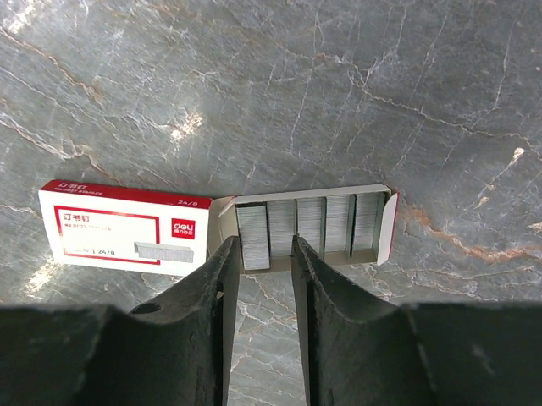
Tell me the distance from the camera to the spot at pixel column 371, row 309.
7.1 cm
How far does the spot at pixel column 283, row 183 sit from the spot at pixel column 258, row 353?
12.3 cm
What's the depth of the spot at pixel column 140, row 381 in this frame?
4.9 cm
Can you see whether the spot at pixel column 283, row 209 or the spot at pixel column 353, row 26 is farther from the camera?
the spot at pixel column 283, row 209
